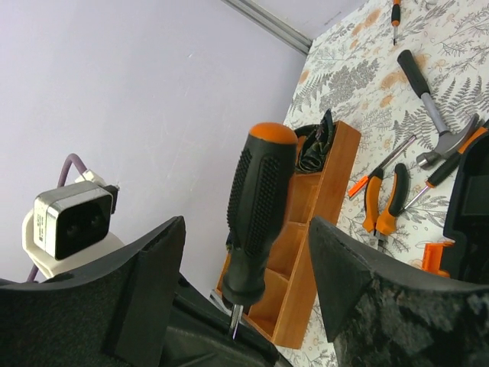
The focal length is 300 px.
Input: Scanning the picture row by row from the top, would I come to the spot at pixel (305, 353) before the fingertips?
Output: No.
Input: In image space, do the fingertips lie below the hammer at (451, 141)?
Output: Yes.
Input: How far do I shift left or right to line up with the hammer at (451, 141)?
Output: From here, 22.2 centimeters right.
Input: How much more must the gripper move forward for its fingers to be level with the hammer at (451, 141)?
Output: Approx. 16.4 centimeters.
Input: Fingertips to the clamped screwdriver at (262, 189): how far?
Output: The gap is 2.6 centimeters.
